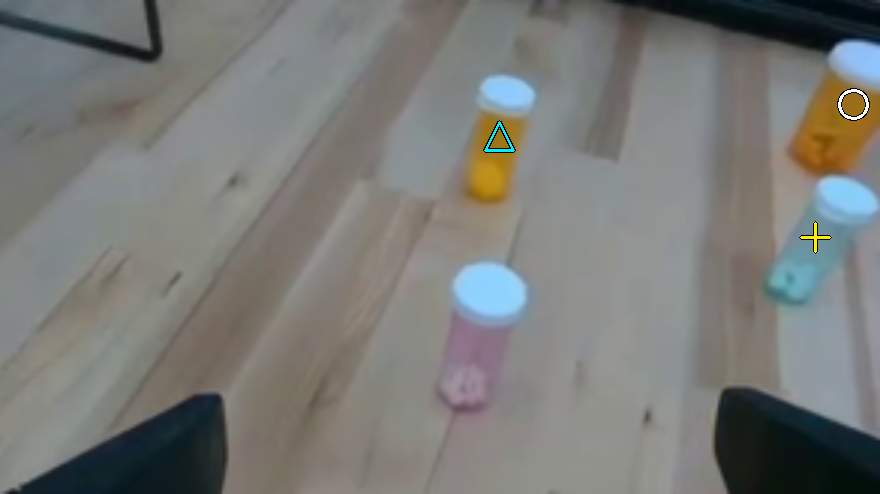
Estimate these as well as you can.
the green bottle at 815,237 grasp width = 26 millimeters
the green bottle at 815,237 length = 67 millimeters
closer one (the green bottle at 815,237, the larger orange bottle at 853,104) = the green bottle
